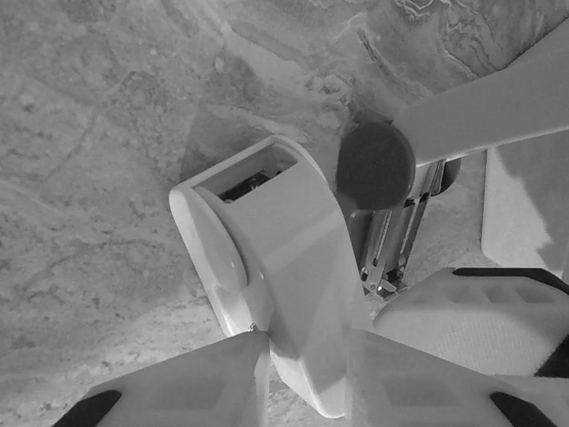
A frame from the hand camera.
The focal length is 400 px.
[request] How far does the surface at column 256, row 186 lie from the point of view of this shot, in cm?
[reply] 8.7 cm
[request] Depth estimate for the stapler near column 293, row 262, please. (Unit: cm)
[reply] 7.7 cm
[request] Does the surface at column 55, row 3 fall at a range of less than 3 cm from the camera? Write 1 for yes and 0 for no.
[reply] 0
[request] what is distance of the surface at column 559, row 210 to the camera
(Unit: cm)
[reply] 16.5 cm
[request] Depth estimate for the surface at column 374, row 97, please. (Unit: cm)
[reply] 12.3 cm
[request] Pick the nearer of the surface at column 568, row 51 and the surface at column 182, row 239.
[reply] the surface at column 568, row 51
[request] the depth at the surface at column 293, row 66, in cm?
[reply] 10.0 cm
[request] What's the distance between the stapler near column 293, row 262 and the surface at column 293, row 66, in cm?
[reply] 5.2 cm
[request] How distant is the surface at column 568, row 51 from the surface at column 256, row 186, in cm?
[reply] 6.7 cm
